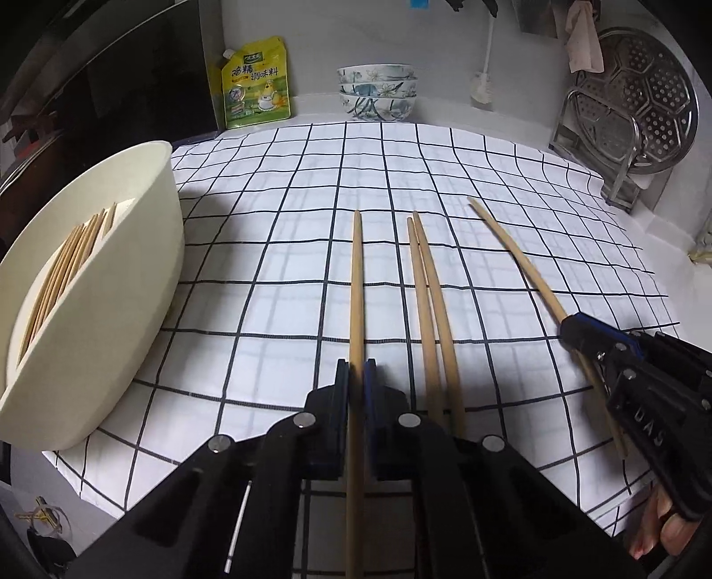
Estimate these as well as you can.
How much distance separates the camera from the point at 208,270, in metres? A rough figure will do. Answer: 0.17 metres.
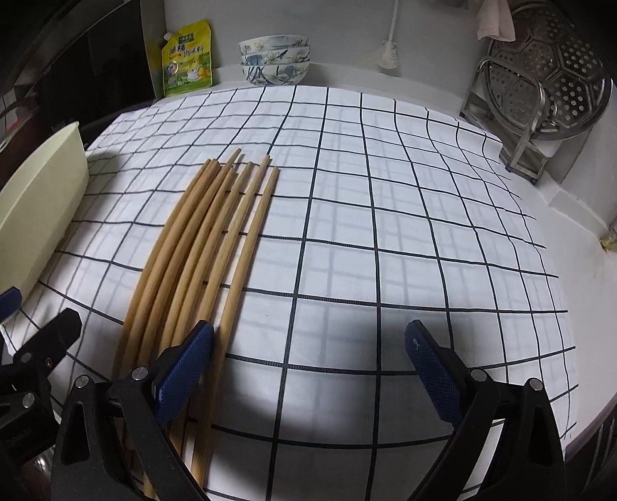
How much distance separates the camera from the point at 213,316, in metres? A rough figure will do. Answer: 0.12 metres.
